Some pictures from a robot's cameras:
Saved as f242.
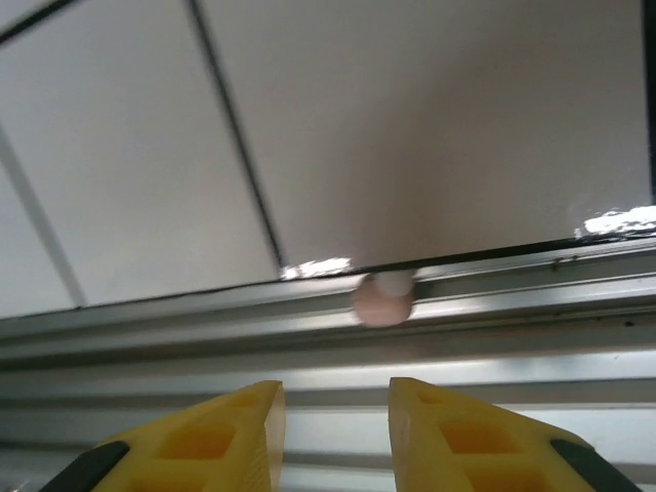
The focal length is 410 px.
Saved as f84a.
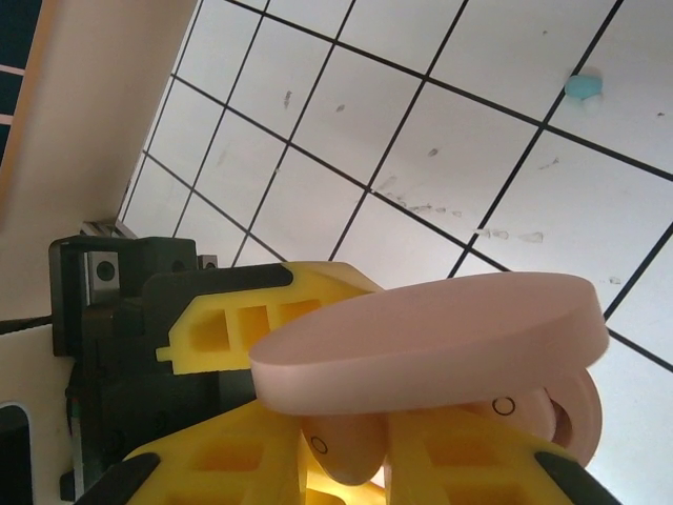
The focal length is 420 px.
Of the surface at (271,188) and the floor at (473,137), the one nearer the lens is the floor at (473,137).
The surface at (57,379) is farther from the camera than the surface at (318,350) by 5.2 centimetres.
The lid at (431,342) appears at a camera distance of 5.6 centimetres.
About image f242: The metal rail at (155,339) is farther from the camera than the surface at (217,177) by 5.8 centimetres.
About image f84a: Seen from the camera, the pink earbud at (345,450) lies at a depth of 8.5 centimetres.
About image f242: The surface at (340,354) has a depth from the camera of 14.3 centimetres.
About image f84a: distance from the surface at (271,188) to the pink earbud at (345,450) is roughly 35.2 centimetres
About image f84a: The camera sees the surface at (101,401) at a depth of 11.1 centimetres.
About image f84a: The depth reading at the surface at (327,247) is 38.0 centimetres.
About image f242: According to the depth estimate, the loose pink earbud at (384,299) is 12.7 centimetres from the camera.
